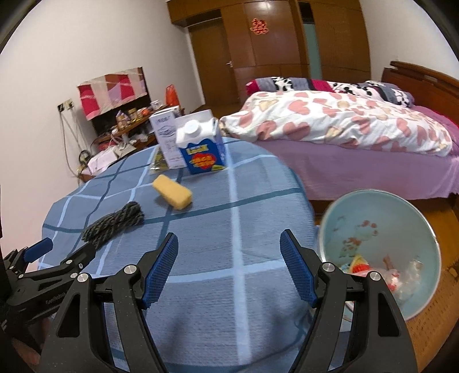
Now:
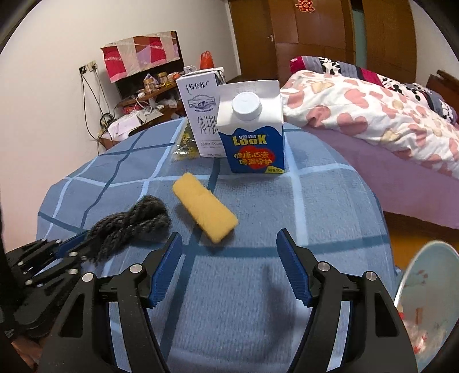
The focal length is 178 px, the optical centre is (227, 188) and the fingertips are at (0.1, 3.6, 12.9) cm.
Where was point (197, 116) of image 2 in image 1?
[164, 140]
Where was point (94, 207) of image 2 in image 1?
[94, 213]
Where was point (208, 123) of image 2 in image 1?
[172, 144]
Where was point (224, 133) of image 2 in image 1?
[181, 148]
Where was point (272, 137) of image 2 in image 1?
[210, 145]
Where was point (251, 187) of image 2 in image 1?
[203, 179]
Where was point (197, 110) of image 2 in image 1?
[164, 136]
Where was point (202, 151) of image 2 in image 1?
[170, 164]
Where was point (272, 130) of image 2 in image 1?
[209, 141]
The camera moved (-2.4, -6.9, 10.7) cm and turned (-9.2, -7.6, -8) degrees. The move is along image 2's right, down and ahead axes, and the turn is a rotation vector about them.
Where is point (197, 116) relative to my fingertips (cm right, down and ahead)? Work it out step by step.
In image 1: (164, 140)
Lens distortion: too large to triangulate
Estimated depth ≈ 22.2 cm
Right of the camera ≈ -4.0 cm
Down from the camera ≈ -9.6 cm
Offset = (right, down, depth) - fingertips = (-4.0, -9.6, 22.2) - (0.1, 3.6, 12.9) = (-4.1, -13.2, 9.3) cm
If I closed now, would that point be between the fingertips? no
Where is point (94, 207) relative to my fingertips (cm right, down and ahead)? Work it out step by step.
In image 1: (94, 213)
Lens distortion: too large to triangulate
Estimated depth ≈ 23.8 cm
Right of the camera ≈ -22.4 cm
Down from the camera ≈ 3.3 cm
Offset = (right, down, depth) - fingertips = (-22.4, 3.3, 23.8) - (0.1, 3.6, 12.9) = (-22.5, -0.3, 10.9) cm
If I closed now, would that point be between the fingertips? no
